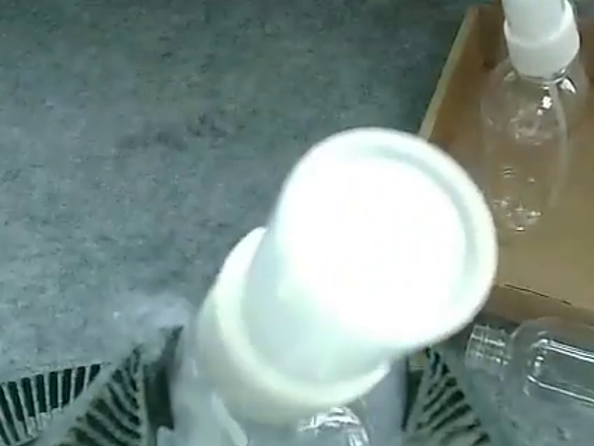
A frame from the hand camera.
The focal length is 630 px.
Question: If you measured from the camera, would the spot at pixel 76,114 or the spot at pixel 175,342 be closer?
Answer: That's the spot at pixel 175,342.

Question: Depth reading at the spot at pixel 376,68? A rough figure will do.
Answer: The spot at pixel 376,68 sits about 0.38 metres away.

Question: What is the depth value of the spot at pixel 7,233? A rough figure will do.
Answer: The spot at pixel 7,233 sits about 0.37 metres away.

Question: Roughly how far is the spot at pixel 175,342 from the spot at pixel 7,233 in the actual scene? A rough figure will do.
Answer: roughly 0.30 metres

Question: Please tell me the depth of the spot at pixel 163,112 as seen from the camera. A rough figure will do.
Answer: The depth is 0.40 metres.

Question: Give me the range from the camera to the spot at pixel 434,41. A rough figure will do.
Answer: Close to 0.38 metres.

